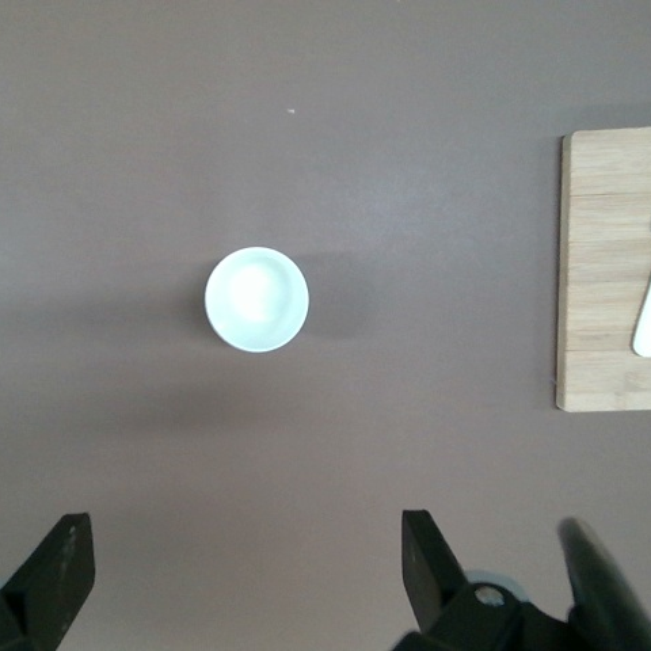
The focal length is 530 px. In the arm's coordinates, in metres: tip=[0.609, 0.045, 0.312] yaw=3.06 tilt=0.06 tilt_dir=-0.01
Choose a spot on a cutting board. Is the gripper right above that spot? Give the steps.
Cutting board: pixel (617, 170)
Where the gripper would land: (285, 352)
Error right in the image ~ 0.276 m
Error up in the image ~ 0.153 m
Image right, in the arm's axes = (cos(yaw), sin(yaw)) = (cos(3.06), sin(3.06)) = (-0.997, 0.082)
Image up, in the arm's axes = (-sin(yaw), cos(yaw)) = (-0.082, -0.997)
Move = error right * image right + error up * image up = 0.276 * (-0.997, 0.082) + 0.153 * (-0.082, -0.997) = (-0.288, -0.130) m
Target = tip + move = (0.609, 0.045) + (-0.288, -0.130) = (0.321, -0.085) m
Length of the move = sqrt((-0.288)**2 + (-0.130)**2) = 0.316 m
Lined up (within 0.02 m)? 0.316 >= 0.02, so no
